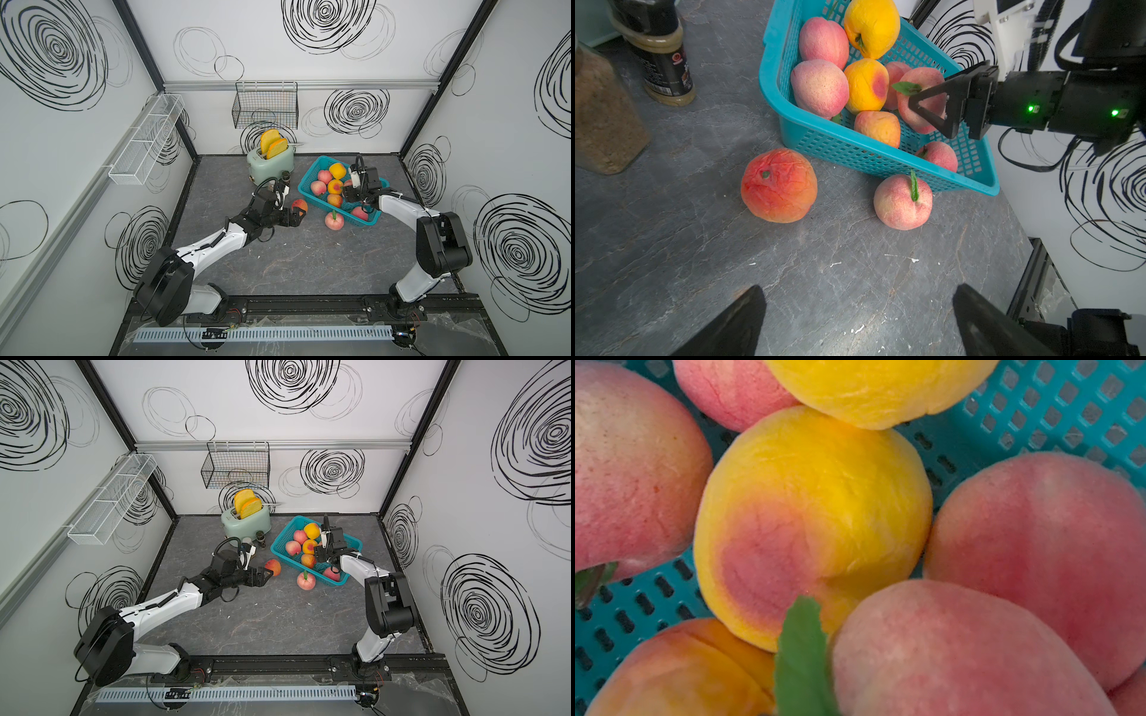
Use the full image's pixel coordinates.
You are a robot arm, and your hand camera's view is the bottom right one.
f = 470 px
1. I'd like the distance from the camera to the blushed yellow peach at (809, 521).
13.3 cm.
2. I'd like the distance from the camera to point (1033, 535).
12.9 cm.
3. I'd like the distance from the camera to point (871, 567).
13.9 cm.
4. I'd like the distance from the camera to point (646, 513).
16.4 cm.
